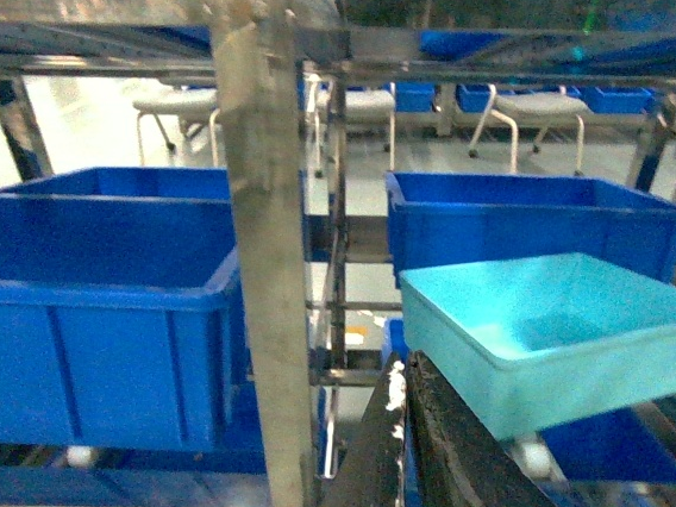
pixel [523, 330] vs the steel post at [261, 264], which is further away Pixel [523, 330].
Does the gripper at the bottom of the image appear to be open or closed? It appears to be closed.
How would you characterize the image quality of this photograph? Somewhat soft and grainy, with a bright background.
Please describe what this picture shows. The picture shows a metal rack holding blue bins and a tilted teal bin, with a dark gripper in the foreground and chairs visible in the background.
